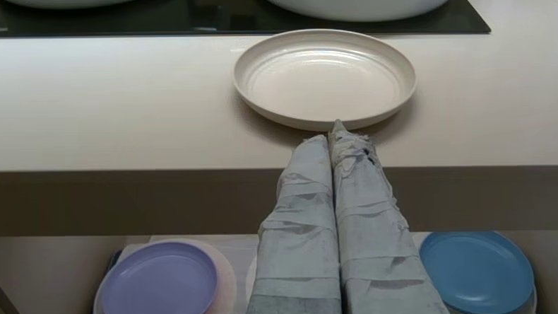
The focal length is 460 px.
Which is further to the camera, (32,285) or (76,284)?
(76,284)

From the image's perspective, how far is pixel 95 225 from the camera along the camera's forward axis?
0.458 m

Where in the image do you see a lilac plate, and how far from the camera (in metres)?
[159, 288], 0.783 metres

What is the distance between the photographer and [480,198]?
0.429 metres

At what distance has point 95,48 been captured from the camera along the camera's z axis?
58.8 cm

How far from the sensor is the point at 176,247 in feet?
2.717

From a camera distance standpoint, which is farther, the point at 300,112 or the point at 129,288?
the point at 129,288

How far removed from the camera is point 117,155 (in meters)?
0.425

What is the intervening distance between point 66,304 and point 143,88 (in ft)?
1.305

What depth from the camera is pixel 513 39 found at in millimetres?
585

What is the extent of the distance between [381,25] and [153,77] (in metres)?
0.312

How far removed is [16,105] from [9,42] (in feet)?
0.521

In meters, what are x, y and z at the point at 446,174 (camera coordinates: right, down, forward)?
(0.152, 0.016, 0.408)

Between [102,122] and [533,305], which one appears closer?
[102,122]

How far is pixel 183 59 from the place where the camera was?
22.12 inches

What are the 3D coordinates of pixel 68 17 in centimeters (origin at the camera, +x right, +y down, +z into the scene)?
(-29.9, -19.8, 66.1)

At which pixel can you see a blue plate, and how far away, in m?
[477,272], 0.779 m

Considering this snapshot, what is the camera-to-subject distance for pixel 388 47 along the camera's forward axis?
52.5 cm

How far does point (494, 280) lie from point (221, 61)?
0.588 m
